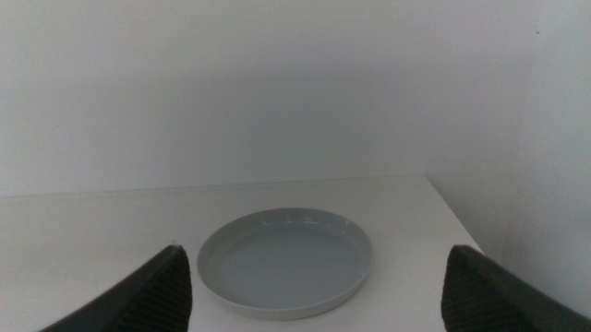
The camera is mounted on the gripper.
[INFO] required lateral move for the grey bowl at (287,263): left
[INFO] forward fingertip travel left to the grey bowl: 289 mm
